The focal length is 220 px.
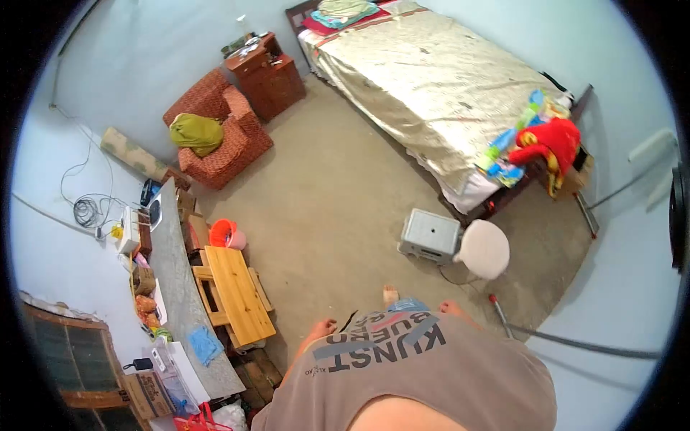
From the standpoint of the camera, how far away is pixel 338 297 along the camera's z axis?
143.3 cm

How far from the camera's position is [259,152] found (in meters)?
1.86

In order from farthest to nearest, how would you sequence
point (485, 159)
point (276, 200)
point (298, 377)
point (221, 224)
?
point (276, 200) > point (221, 224) > point (485, 159) > point (298, 377)

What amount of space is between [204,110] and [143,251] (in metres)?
1.43

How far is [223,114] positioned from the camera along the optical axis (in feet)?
5.56

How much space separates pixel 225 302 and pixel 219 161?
120.1cm

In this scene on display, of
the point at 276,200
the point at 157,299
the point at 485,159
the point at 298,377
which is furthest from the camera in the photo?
the point at 276,200

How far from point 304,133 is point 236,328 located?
170.2 centimetres

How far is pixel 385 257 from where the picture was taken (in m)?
1.45

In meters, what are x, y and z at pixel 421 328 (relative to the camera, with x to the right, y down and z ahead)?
(0.102, 0.159, 0.277)

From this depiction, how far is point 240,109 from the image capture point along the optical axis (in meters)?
1.50

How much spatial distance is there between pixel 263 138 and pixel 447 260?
5.882 ft

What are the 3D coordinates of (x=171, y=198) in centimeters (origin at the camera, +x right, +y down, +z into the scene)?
(-128.5, -13.9, 121.2)

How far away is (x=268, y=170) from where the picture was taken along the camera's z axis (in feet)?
6.30

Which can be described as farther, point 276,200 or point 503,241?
point 276,200

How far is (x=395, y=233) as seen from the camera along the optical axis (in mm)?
1511

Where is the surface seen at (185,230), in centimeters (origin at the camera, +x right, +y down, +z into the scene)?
(-130.0, 10.1, 139.3)

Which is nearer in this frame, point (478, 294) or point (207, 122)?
point (478, 294)

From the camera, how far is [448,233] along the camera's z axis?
1173 millimetres

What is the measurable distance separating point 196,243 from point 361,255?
1175mm

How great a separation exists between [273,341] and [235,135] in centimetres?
170.2

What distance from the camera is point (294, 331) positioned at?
1339mm

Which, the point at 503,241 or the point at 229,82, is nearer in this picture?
the point at 503,241
